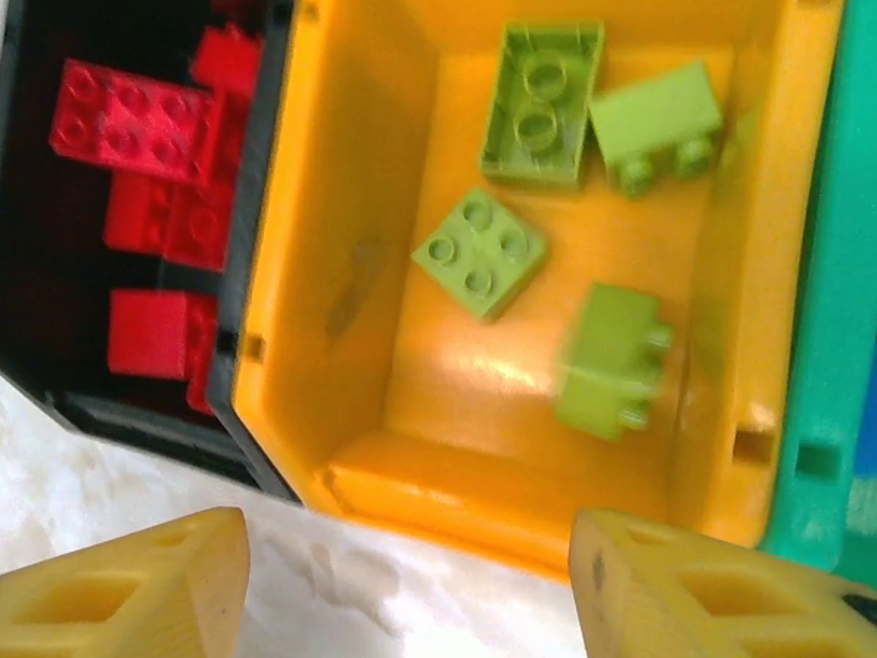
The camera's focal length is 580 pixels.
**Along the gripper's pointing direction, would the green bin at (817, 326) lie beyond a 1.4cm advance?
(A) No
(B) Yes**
(B)

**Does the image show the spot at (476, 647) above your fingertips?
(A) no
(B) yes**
(A)

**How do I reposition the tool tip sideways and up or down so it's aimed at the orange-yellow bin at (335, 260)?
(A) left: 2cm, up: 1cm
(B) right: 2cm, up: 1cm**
(A)

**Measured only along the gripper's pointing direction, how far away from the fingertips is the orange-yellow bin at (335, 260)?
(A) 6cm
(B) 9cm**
(B)

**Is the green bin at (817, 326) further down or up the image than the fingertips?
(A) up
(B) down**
(A)

